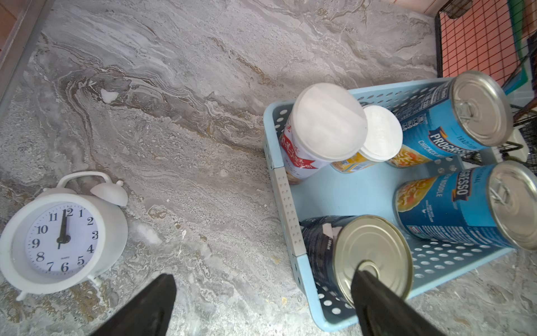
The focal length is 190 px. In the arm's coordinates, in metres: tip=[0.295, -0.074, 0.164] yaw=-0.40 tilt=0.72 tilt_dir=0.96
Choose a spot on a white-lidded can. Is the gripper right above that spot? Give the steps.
White-lidded can: pixel (325, 132)
Where the gripper would land: (242, 241)
Offset right in the image ≈ 0.055 m
Offset up in the image ≈ 0.091 m
Image right, in the arm's axes = (cos(yaw), sin(yaw)) = (cos(-0.40), sin(-0.40)) = (0.921, -0.389)
Image up, in the arm's axes = (-sin(yaw), cos(yaw)) = (0.389, 0.921)
Move = offset right × image right + offset up × image up = 0.055 × (0.921, -0.389) + 0.091 × (0.389, 0.921) = (0.086, 0.062) m
Goal = tip + move = (0.295, -0.074) + (0.086, 0.062) = (0.381, -0.012) m
Length of the move = √(0.086² + 0.062²) = 0.106 m
Lined up (within 0.02 m)? 0.106 ≥ 0.02, so no
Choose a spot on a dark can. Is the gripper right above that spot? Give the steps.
Dark can: pixel (349, 243)
Where the gripper would land: (242, 241)
Offset right in the image ≈ 0.078 m
Offset up in the image ≈ 0.009 m
Image right, in the arm's axes = (cos(yaw), sin(yaw)) = (cos(-0.40), sin(-0.40)) = (0.921, -0.389)
Image up, in the arm's axes = (-sin(yaw), cos(yaw)) = (0.389, 0.921)
Move = offset right × image right + offset up × image up = 0.078 × (0.921, -0.389) + 0.009 × (0.389, 0.921) = (0.075, -0.022) m
Goal = tip + move = (0.295, -0.074) + (0.075, -0.022) = (0.370, -0.096) m
Length of the move = √(0.075² + (-0.022)²) = 0.078 m
Lined up (within 0.02 m)? 0.078 ≥ 0.02, so no
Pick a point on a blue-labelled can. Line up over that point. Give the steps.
Blue-labelled can: pixel (476, 205)
Where the gripper would land: (242, 241)
Offset right in the image ≈ 0.227 m
Offset up in the image ≈ 0.038 m
Image right, in the arm's axes = (cos(yaw), sin(yaw)) = (cos(-0.40), sin(-0.40)) = (0.921, -0.389)
Image up, in the arm's axes = (-sin(yaw), cos(yaw)) = (0.389, 0.921)
Move = offset right × image right + offset up × image up = 0.227 × (0.921, -0.389) + 0.038 × (0.389, 0.921) = (0.224, -0.053) m
Goal = tip + move = (0.295, -0.074) + (0.224, -0.053) = (0.519, -0.127) m
Length of the move = √(0.224² + (-0.053)²) = 0.230 m
Lined up already (within 0.02 m)? 0.230 ≥ 0.02, so no
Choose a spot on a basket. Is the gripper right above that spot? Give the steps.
Basket: pixel (334, 193)
Where the gripper would land: (242, 241)
Offset right in the image ≈ 0.131 m
Offset up in the image ≈ 0.061 m
Image right, in the arm's axes = (cos(yaw), sin(yaw)) = (cos(-0.40), sin(-0.40)) = (0.921, -0.389)
Image up, in the arm's axes = (-sin(yaw), cos(yaw)) = (0.389, 0.921)
Move = offset right × image right + offset up × image up = 0.131 × (0.921, -0.389) + 0.061 × (0.389, 0.921) = (0.144, 0.005) m
Goal = tip + move = (0.295, -0.074) + (0.144, 0.005) = (0.439, -0.069) m
Length of the move = √(0.144² + 0.005²) = 0.144 m
Lined up (within 0.02 m)? 0.144 ≥ 0.02, so no
